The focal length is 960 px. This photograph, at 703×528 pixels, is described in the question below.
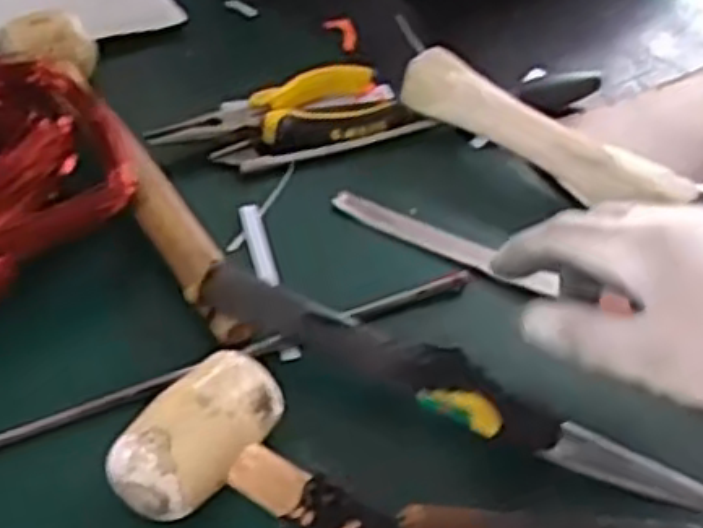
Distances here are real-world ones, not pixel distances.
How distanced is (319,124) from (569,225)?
221mm

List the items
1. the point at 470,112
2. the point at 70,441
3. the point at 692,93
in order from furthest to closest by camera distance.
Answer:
the point at 692,93 > the point at 470,112 > the point at 70,441

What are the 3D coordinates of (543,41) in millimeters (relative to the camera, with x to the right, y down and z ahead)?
(154, -178, 801)

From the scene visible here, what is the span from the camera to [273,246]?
52.3cm

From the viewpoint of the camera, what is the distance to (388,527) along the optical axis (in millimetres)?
378

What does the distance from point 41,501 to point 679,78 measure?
53.8cm

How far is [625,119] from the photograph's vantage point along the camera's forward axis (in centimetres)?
66.8

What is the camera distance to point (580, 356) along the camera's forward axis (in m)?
0.391

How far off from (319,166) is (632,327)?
0.823ft

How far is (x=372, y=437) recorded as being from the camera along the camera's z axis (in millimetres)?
473

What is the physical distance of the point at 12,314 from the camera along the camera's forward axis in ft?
1.635

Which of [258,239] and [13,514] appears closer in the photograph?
[13,514]

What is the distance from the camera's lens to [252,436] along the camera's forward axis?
0.394 m

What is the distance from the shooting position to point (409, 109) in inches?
24.25

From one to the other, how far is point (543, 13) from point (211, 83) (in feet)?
1.023

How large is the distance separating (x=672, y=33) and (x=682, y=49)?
0.103ft

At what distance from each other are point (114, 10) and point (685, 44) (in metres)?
0.424

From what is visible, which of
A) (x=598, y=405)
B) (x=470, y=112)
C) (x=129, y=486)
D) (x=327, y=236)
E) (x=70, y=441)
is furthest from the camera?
(x=470, y=112)

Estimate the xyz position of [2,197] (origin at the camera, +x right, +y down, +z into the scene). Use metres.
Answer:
(-0.179, -0.034, 0.493)

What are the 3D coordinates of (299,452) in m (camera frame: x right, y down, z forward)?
(-0.026, 0.093, 0.466)

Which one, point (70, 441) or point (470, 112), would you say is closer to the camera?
point (70, 441)

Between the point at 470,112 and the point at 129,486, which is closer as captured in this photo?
the point at 129,486

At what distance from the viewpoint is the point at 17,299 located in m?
0.502
